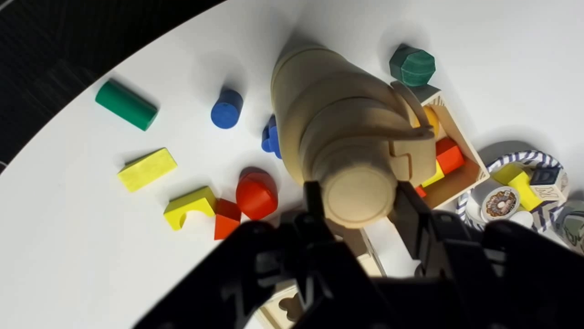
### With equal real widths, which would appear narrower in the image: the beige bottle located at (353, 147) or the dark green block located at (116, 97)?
the dark green block

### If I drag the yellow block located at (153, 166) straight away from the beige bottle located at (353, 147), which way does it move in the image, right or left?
left

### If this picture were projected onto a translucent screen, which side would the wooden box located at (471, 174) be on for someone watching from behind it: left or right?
left

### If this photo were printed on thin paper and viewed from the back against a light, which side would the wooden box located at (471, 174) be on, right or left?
left

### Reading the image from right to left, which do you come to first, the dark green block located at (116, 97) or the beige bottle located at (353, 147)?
the beige bottle

